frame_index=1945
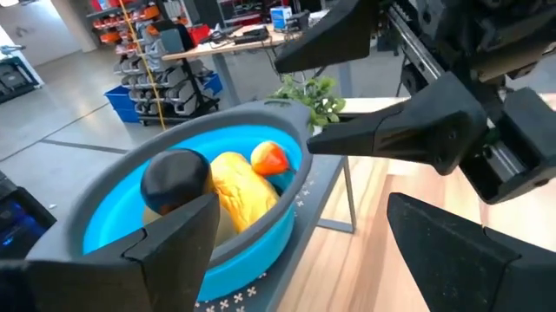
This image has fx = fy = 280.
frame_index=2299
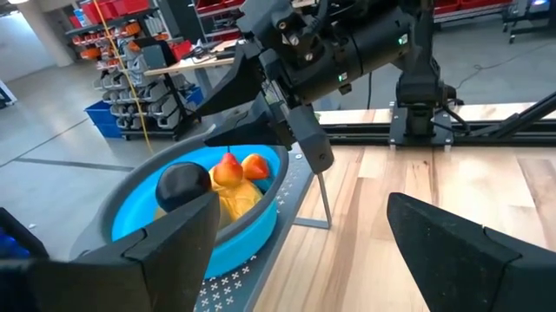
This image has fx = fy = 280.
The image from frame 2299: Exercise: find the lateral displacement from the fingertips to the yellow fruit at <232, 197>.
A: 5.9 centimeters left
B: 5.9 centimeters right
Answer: A
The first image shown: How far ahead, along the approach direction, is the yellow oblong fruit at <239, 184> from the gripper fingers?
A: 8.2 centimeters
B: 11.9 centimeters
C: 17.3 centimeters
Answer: B
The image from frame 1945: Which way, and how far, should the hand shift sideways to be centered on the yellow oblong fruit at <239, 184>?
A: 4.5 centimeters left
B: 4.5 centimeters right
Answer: A
